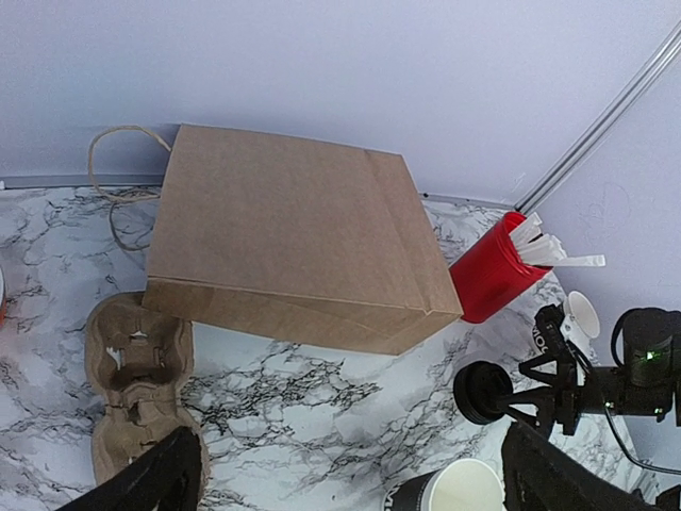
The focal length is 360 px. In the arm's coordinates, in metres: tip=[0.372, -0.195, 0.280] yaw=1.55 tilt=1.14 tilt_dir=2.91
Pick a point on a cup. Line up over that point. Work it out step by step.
Cup: pixel (466, 484)
Where the gripper would land: (235, 479)
Error right in the image ≈ 0.195 m
Error up in the image ≈ -0.009 m
Image right, in the arm's axes = (cos(yaw), sin(yaw)) = (cos(1.55), sin(1.55)) = (0.021, 1.000)
Image up, in the arm's axes = (-sin(yaw), cos(yaw)) = (-1.000, 0.021)
Move = error right × image right + error up × image up = 0.195 × (0.021, 1.000) + (-0.009) × (-1.000, 0.021) = (0.013, 0.195) m
New position = tip + move = (0.372, -0.195) + (0.013, 0.195) = (0.385, 0.000) m
Length of the move = √(0.013² + 0.195²) = 0.195 m
Lined up to begin with (within 0.02 m)? 0.195 ≥ 0.02, so no
